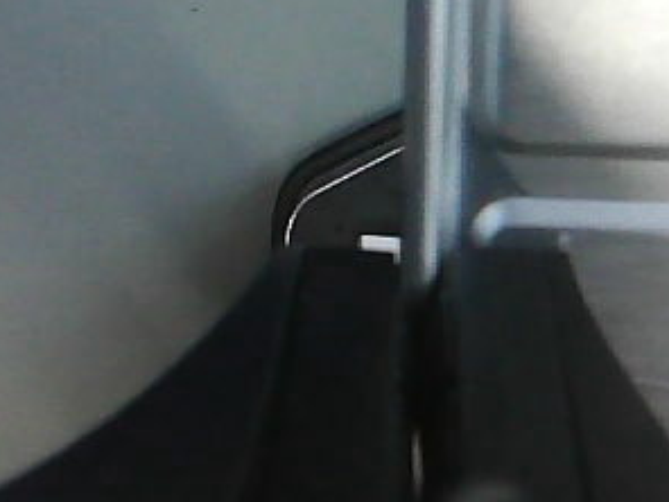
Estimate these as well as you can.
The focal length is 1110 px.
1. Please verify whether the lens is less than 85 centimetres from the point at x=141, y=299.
No
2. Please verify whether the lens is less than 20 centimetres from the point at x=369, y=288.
Yes
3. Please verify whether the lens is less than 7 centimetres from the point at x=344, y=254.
No
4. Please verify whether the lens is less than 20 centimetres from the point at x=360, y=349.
Yes
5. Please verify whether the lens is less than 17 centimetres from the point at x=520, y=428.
Yes
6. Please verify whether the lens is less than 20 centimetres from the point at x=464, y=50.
Yes
